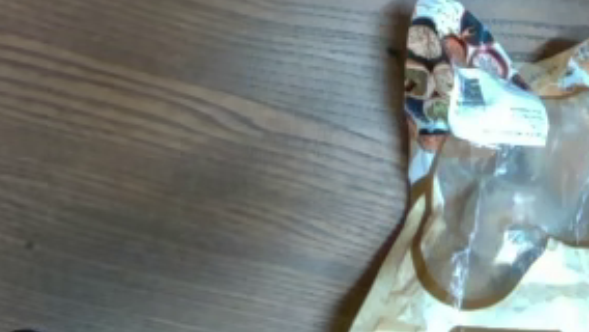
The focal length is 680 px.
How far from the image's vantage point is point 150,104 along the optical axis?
34.5cm

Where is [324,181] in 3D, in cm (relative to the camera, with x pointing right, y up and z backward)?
(1.7, -0.8, -35.3)

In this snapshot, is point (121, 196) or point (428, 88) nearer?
point (428, 88)

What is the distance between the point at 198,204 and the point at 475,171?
141 mm

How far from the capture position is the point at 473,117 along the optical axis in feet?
1.025

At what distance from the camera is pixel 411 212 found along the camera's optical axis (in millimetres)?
343

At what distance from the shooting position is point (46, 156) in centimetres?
34.6

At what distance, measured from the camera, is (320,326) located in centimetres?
36.3

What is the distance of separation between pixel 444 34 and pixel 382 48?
0.040 metres

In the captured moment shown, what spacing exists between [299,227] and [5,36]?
170mm

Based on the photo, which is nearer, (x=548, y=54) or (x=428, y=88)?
(x=428, y=88)

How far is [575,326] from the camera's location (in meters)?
0.339

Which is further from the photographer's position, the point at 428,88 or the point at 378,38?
the point at 378,38

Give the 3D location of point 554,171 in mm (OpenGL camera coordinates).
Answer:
(131, -3, -325)

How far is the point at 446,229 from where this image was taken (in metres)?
0.333

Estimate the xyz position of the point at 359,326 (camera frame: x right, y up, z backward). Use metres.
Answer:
(0.034, -0.080, -0.340)

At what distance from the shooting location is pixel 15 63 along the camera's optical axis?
34.0 cm

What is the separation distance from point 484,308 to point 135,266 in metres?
0.177

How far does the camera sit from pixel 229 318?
36.0 centimetres

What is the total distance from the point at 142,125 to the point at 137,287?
0.082 m

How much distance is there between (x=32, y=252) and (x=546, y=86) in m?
0.271
